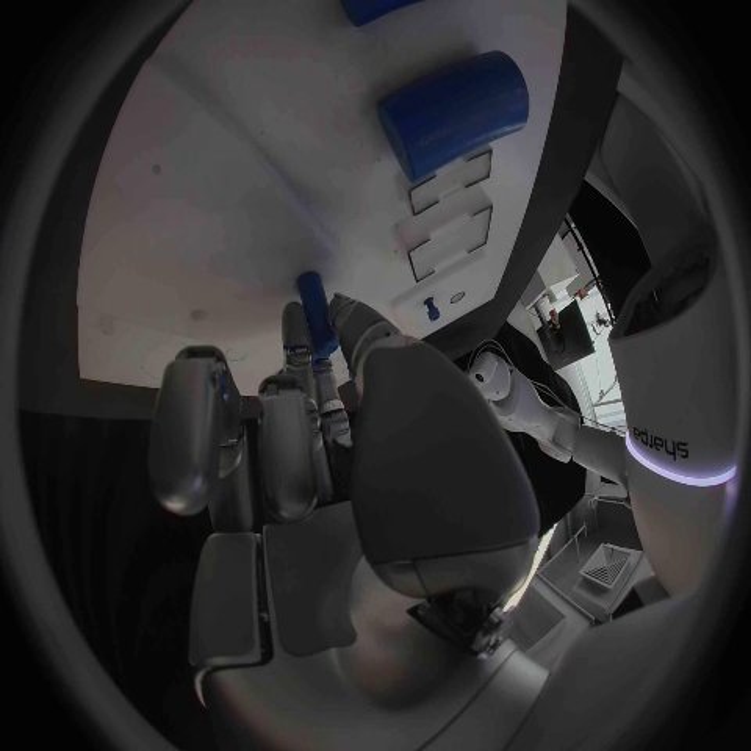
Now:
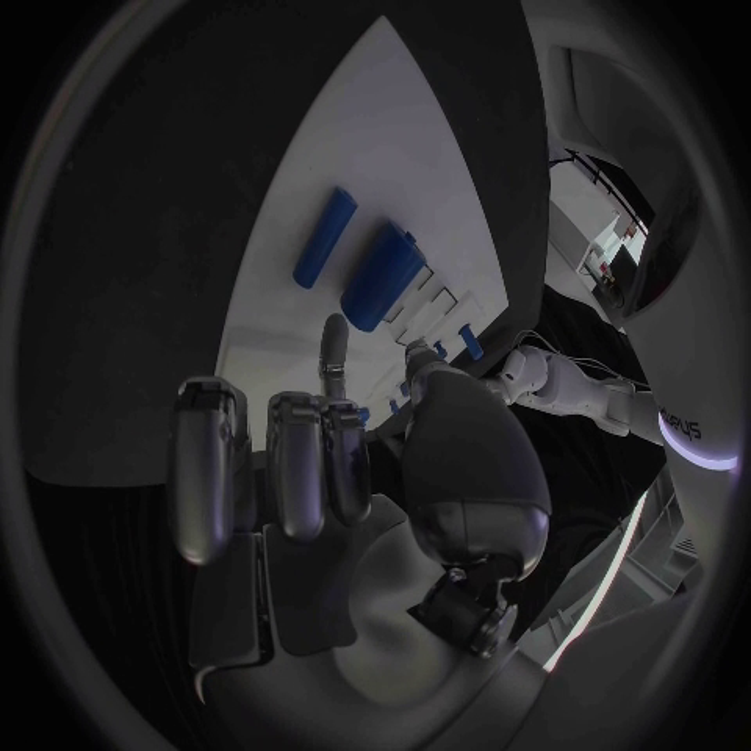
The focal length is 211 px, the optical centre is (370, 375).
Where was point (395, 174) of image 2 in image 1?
[511, 24]
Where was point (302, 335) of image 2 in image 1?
[282, 151]
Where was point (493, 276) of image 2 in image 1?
[505, 248]
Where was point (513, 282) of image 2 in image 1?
[510, 272]
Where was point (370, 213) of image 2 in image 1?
[470, 31]
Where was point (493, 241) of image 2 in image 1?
[526, 205]
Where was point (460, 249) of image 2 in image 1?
[506, 184]
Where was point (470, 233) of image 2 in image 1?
[520, 173]
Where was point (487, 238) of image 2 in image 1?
[525, 195]
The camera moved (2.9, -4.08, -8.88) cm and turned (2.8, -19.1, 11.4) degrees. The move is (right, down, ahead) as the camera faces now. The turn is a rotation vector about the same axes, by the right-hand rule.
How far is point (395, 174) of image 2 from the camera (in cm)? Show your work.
Match in image 1: (511, 24)
Lens distortion: too large to triangulate
Depth by eye ~ 10.3 cm
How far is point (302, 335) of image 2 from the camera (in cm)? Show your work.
Match in image 1: (282, 151)
Lens distortion: too large to triangulate
Depth by eye ~ 17.1 cm
